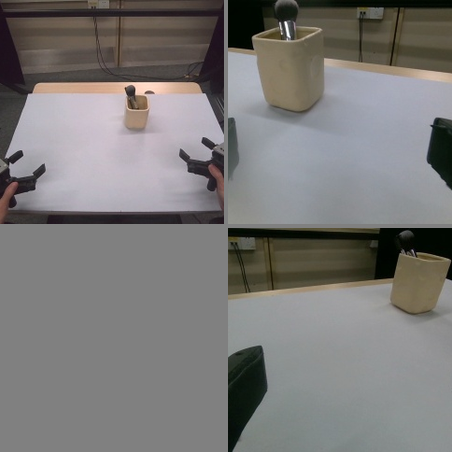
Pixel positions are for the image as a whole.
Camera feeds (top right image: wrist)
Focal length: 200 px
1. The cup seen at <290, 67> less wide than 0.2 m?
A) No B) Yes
B)
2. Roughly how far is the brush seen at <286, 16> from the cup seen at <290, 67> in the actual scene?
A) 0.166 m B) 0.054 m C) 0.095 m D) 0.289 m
C)
